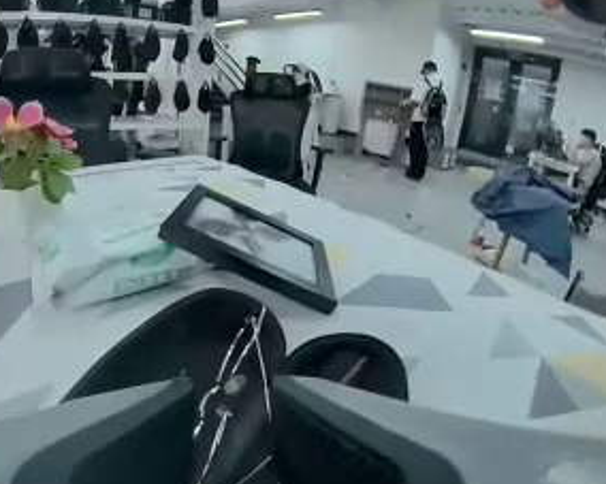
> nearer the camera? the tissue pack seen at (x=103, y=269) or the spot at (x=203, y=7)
tissue pack seen at (x=103, y=269)
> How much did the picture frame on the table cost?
Can't tell from a photo.
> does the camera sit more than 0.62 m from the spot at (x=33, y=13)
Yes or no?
Yes
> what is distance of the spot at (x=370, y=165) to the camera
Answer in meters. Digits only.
5.05
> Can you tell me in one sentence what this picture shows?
A gripper's view over a white table with a geometric pattern, holding a dark-framed picture, a soft white and green packet, black cases and pink flowers, with office chairs and people in the room behind.
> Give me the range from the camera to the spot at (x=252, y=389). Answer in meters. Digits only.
0.17
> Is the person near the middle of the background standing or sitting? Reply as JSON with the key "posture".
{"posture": "standing"}
